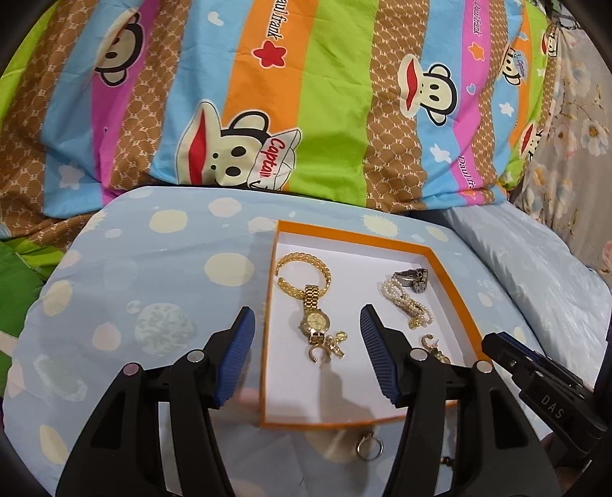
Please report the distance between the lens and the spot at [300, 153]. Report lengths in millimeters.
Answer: Around 405 mm
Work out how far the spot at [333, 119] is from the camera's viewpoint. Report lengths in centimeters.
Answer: Around 38.9 cm
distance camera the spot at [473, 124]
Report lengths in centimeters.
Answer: Around 48.9 cm
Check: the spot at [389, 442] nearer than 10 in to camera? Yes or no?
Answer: Yes
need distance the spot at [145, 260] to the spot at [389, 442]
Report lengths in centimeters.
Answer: Around 27.5 cm
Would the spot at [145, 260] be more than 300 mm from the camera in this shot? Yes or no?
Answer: No
